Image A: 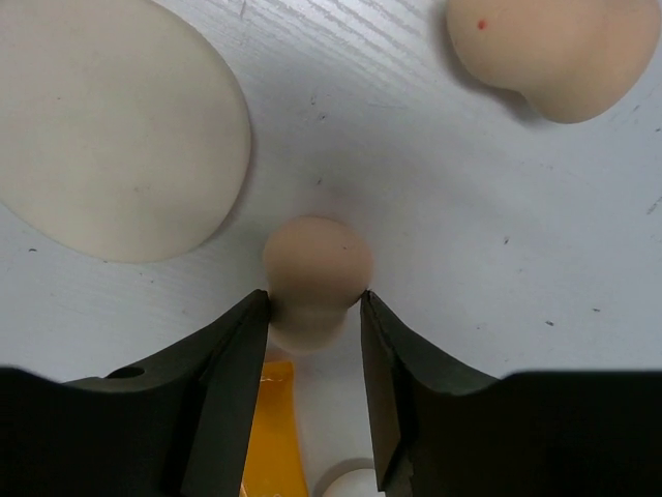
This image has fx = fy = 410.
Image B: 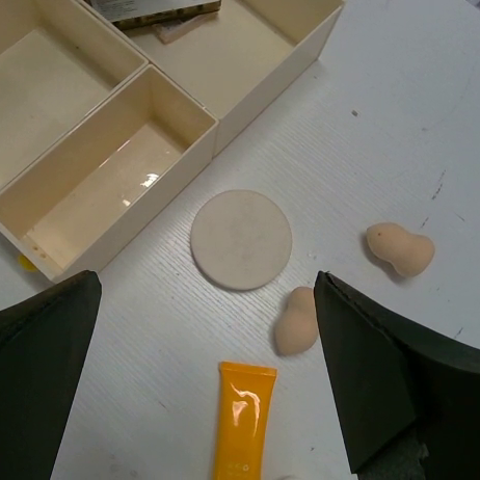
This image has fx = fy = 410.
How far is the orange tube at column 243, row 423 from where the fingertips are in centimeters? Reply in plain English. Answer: Straight-line range from the fingertips to the orange tube at column 243, row 423: 20.7 centimeters.
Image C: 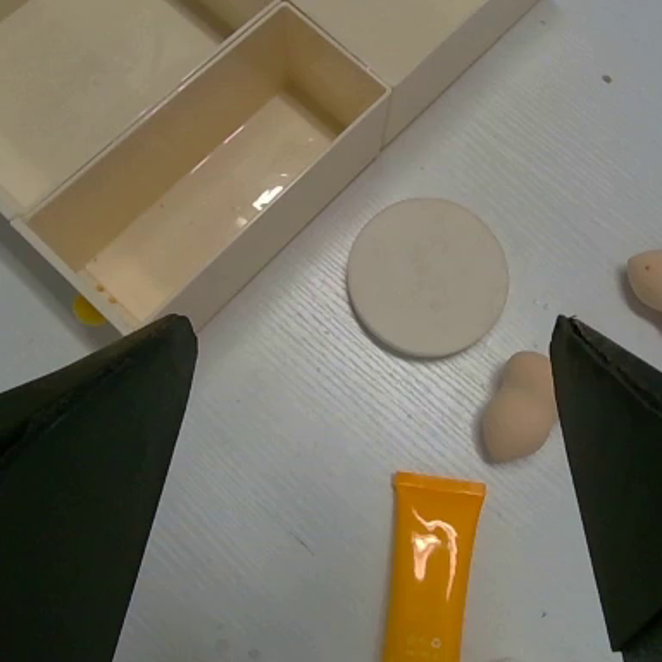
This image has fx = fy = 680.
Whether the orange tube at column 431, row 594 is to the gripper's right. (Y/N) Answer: Y.
